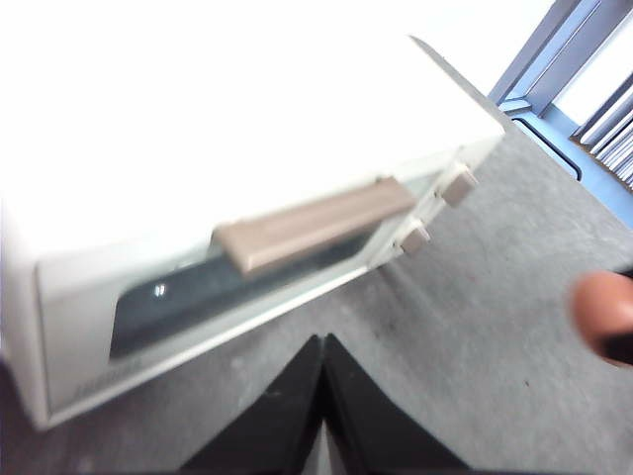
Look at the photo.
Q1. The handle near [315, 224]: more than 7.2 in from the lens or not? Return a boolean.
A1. true

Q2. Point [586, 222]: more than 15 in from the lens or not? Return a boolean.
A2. true

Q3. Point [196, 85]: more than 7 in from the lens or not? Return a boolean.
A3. true

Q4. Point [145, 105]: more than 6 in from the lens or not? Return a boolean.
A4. true

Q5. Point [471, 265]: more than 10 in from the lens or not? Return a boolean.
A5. true

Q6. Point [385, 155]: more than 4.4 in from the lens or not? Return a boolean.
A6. true

